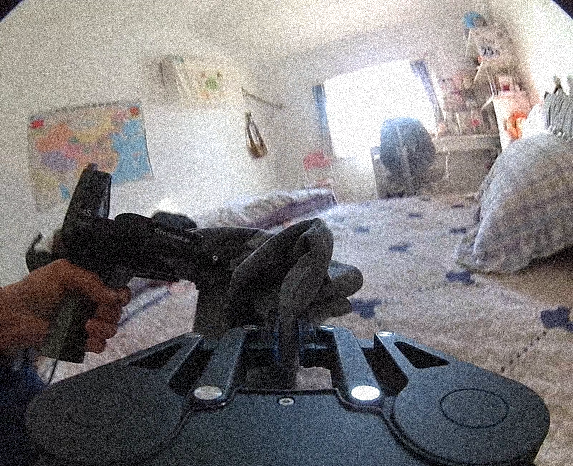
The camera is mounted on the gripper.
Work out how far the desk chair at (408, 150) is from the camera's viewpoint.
1505 mm
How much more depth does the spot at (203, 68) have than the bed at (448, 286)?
1690 mm
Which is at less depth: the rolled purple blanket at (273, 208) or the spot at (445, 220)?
the spot at (445, 220)
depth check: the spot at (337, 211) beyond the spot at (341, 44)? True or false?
false
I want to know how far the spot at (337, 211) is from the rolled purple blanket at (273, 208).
314 mm
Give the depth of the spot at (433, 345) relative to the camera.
291 mm
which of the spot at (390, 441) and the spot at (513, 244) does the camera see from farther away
the spot at (513, 244)
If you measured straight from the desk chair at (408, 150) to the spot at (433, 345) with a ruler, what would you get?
1548 mm
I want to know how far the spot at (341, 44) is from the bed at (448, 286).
3025 mm
